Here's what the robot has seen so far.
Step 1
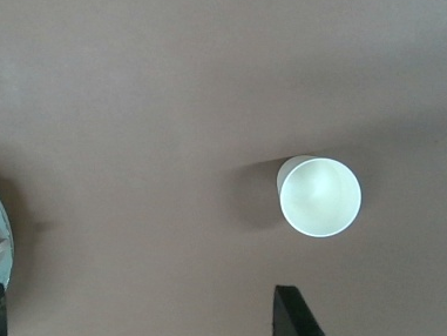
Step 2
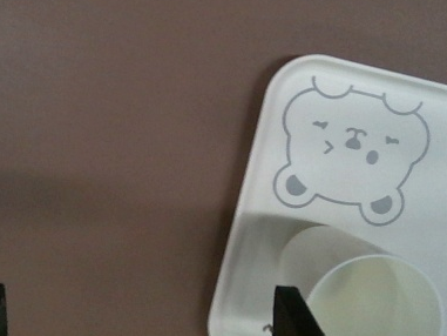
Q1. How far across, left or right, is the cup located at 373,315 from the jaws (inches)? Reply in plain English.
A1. That's 5.6 inches right.

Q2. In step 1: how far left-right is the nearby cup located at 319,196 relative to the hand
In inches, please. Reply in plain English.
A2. Should be 6.4 inches right.

